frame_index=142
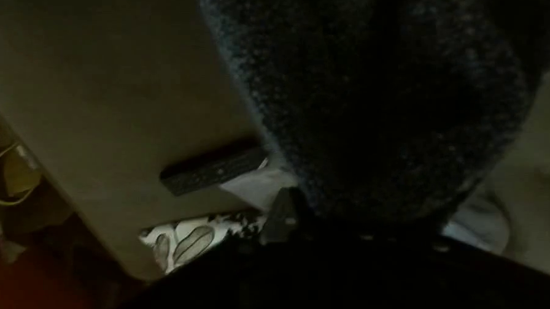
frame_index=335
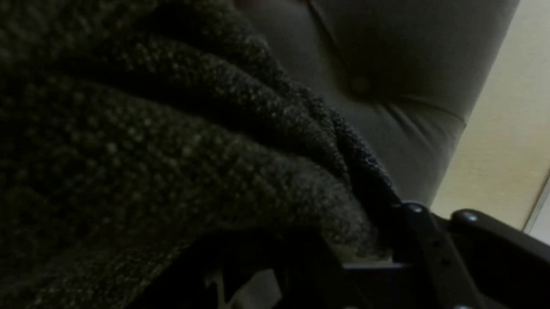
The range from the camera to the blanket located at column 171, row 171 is 8.0 cm.
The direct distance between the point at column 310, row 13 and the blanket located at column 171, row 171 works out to 26.1 cm.
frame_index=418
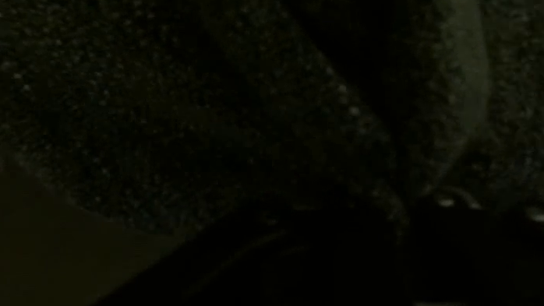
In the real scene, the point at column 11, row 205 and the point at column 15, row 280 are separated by 3.5 cm, point to point.
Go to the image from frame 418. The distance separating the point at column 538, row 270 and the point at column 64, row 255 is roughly 21.5 cm.
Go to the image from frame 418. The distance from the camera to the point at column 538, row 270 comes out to 9.9 cm.
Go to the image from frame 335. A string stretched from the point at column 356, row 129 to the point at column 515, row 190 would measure 108.7 cm.
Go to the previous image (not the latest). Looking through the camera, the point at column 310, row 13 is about 29.4 cm away.
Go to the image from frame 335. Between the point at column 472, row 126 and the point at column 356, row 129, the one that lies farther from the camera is the point at column 472, row 126.
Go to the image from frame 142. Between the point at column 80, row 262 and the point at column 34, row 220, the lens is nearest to the point at column 34, row 220.
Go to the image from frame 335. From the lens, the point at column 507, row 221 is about 107.2 cm away.
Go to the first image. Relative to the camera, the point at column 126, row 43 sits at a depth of 51.7 cm.
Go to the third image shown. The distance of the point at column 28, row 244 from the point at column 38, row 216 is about 1.3 cm.
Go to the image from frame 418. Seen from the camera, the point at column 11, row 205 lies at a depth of 24.7 cm.
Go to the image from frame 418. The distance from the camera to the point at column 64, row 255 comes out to 26.1 cm.
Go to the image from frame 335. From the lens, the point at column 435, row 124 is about 24.5 cm away.
